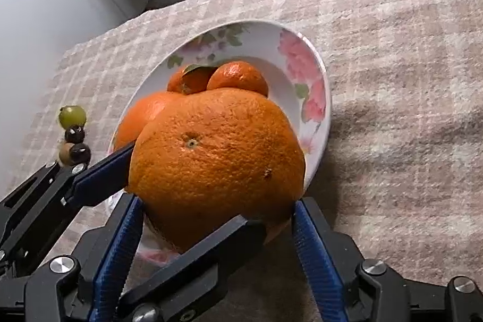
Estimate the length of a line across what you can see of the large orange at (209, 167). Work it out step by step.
Real size ≈ 7.1 cm
Endpoints: (128, 184), (301, 149)
Size in the image = √((301 − 128)² + (184 − 149)²) = 177 px
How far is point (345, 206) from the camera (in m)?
0.161
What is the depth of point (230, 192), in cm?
11.3
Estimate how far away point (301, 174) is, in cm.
12.7
